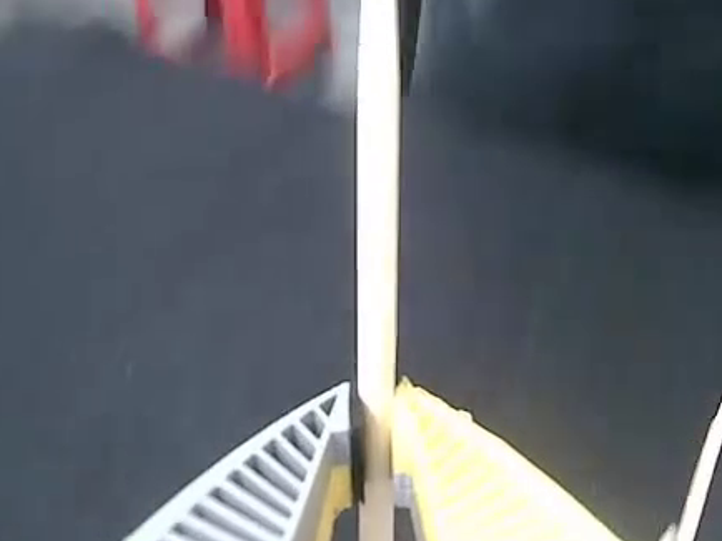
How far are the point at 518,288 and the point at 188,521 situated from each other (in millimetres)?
296

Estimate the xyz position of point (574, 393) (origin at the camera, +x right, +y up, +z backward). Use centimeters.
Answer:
(9.6, -5.6, -33.6)

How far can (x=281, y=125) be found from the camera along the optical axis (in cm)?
44.0

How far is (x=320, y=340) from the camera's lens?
35.4 centimetres

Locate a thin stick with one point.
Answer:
(704,485)

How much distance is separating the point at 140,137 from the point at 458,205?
0.184m

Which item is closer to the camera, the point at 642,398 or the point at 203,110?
the point at 642,398

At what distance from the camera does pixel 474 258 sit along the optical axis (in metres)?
0.382

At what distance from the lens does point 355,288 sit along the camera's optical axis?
372 mm

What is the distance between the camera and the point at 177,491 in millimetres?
310

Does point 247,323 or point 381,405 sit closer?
point 381,405

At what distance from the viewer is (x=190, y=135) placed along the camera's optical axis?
1.429ft

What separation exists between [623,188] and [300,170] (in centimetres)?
17.8

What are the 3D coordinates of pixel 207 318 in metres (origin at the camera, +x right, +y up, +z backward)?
(-0.073, -0.023, -0.361)

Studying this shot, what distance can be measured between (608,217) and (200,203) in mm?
217

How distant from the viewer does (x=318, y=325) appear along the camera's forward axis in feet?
1.177

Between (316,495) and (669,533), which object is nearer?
(316,495)

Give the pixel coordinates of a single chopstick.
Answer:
(375, 167)

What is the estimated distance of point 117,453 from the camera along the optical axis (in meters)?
0.321
